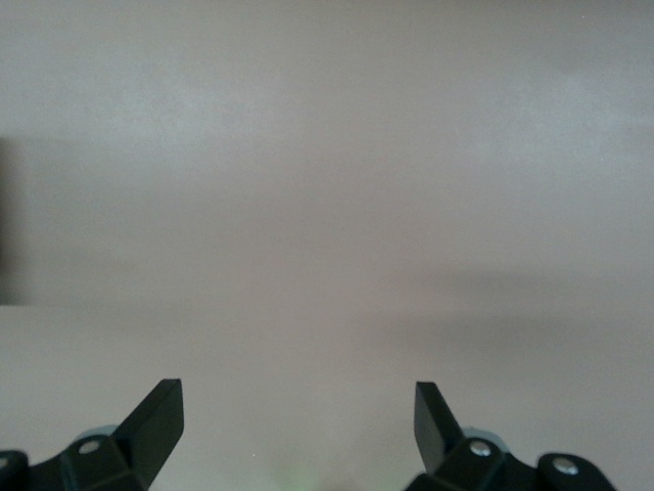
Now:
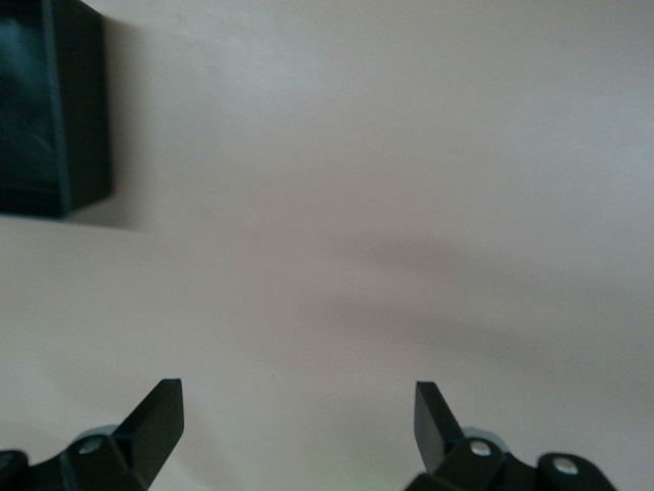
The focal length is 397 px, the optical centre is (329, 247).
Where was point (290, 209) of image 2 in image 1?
[148, 238]
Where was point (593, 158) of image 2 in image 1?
[386, 149]
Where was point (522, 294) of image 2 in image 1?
[362, 275]
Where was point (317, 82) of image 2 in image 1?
[146, 129]
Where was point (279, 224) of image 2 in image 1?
[142, 253]
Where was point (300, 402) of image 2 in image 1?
[198, 410]
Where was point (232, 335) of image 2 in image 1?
[123, 359]
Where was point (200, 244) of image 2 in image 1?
[79, 283]
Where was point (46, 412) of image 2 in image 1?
out of view
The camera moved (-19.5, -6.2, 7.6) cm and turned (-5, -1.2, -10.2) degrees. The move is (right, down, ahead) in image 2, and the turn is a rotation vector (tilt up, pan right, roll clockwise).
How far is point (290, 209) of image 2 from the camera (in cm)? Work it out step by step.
Same point in image 1: (148, 238)
Lens distortion: small
Without the rotation = (148, 238) rotated by (5, 1.2, 10.2) degrees = (164, 172)
Shift in x = 164 − 290 = -126 px
Pixels from centre = 164 − 329 = -165 px
Depth = (focal length × move right − pixels from centre × move ahead) ÷ shift = (397 × (-19.5) − (-165) × 7.6) ÷ (-126) = (-7741.5 − (-1254)) ÷ (-126) = -6487.5 ÷ (-126) = 51.5 cm
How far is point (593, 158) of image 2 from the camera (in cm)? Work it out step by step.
Same point in image 1: (386, 149)
Lens distortion: small
Without the rotation = (386, 149) rotated by (5, 1.2, 10.2) degrees = (416, 124)
Shift in x = 416 − 593 = -177 px
Pixels from centre = 416 − 329 = 87 px
Depth = (focal length × move right − pixels from centre × move ahead) ÷ shift = (397 × (-19.5) − 87 × 7.6) ÷ (-177) = (-7741.5 − 661.2) ÷ (-177) = -8402.7 ÷ (-177) = 47.5 cm
